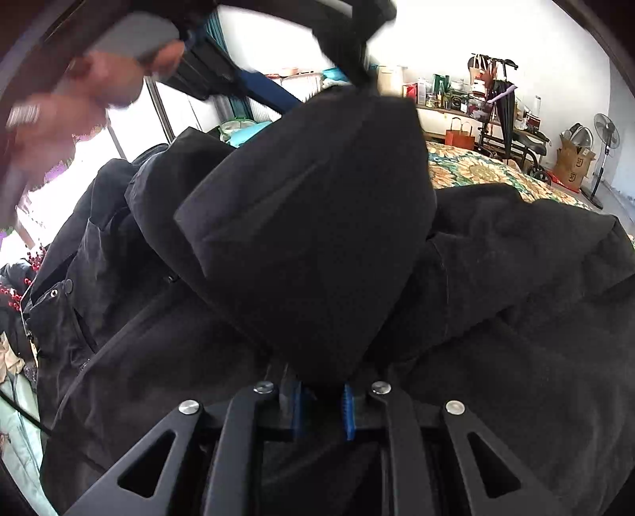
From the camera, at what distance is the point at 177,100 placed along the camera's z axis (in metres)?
1.669

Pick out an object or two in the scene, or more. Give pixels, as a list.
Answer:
- standing fan (605,139)
- black jacket (496,302)

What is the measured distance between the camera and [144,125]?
150.1 centimetres
